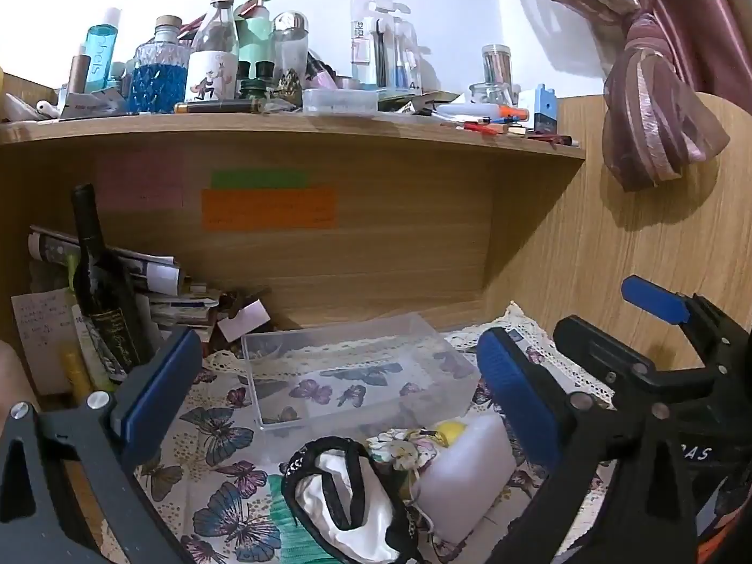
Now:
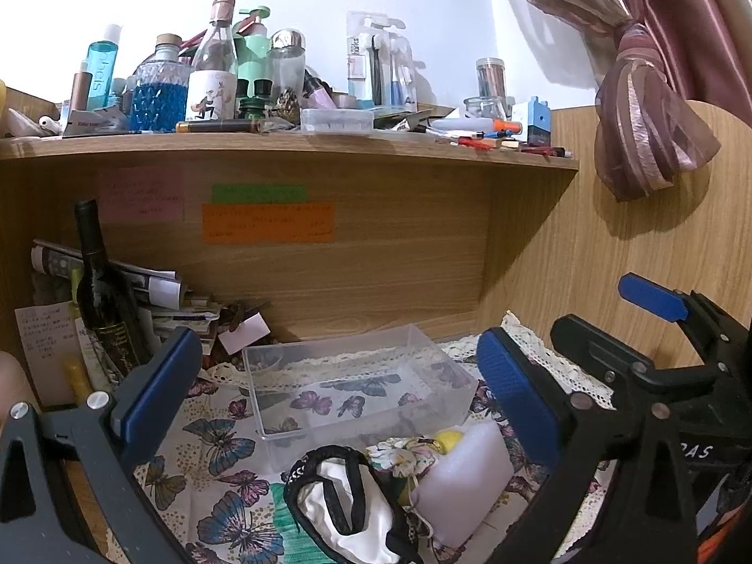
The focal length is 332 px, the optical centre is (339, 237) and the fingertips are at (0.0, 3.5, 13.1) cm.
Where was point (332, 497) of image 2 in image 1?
[331, 490]
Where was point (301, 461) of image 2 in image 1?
[300, 452]
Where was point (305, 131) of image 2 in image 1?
[307, 112]
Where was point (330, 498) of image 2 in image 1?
[329, 491]
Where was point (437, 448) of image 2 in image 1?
[439, 440]
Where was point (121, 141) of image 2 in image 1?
[119, 123]
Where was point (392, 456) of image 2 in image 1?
[392, 448]
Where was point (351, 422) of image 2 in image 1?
[351, 412]
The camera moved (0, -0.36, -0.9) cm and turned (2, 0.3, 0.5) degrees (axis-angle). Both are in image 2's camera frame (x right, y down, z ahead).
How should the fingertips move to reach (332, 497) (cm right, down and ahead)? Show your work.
Same point in image 1: (331, 490)
Lens distortion: too large to triangulate
Estimated depth ≈ 19.2 cm
Right of the camera ≈ -0.5 cm
Down from the camera ≈ 19.5 cm
Offset = (right, down, depth) - fingertips = (-0.5, 19.5, 19.2) - (0.0, 3.5, 13.1) = (-0.5, 16.0, 6.1) cm
Between the fingers? no
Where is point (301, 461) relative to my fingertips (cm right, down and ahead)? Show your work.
Same point in image 1: (300, 452)
Lens distortion: too large to triangulate
Estimated depth ≈ 22.4 cm
Right of the camera ≈ -3.1 cm
Down from the camera ≈ 18.3 cm
Offset = (right, down, depth) - fingertips = (-3.1, 18.3, 22.4) - (0.0, 3.5, 13.1) = (-3.1, 14.8, 9.3) cm
Between the fingers? no
